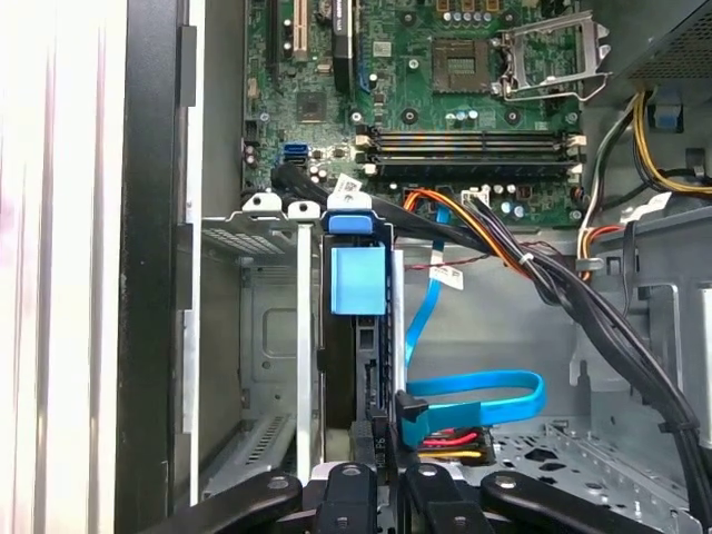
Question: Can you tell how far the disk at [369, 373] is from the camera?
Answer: ~17.5 centimeters

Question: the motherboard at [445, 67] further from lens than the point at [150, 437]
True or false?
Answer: True

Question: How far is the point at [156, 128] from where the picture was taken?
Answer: ~15.8 centimeters

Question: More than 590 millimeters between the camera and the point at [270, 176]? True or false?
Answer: False

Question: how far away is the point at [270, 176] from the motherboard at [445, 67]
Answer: ~15.3 centimeters

